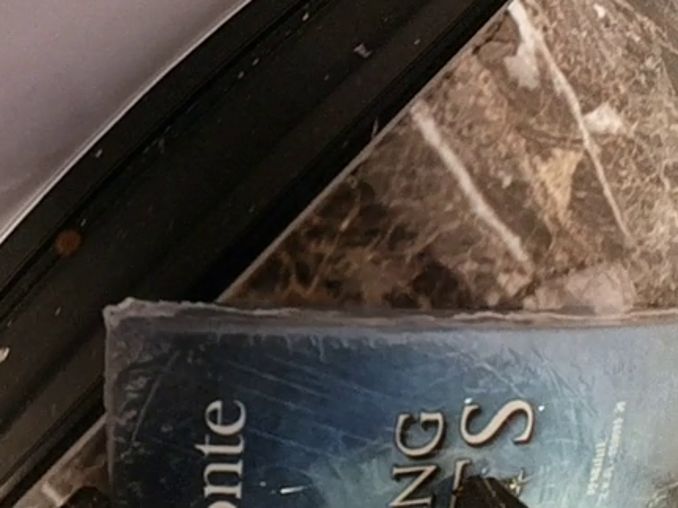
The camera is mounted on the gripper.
Q: Which of the spot at <412, 103> and the glossy blue paperback book at <386, 417> is the camera farther from?
A: Checking the spot at <412, 103> against the glossy blue paperback book at <386, 417>, the farther from the camera turns out to be the spot at <412, 103>.
Q: What is the true 3D distance from the glossy blue paperback book at <386, 417> to the spot at <246, 250>?
A: The estimated distance from the spot at <246, 250> to the glossy blue paperback book at <386, 417> is 4.5 centimetres.
Q: From this vantage point, how far off is the spot at <29, 302>?
A: From where the picture was taken, the spot at <29, 302> is about 10.0 centimetres away.
Q: What's the range from the camera to the spot at <357, 43>?
A: The spot at <357, 43> sits 11.8 centimetres from the camera.
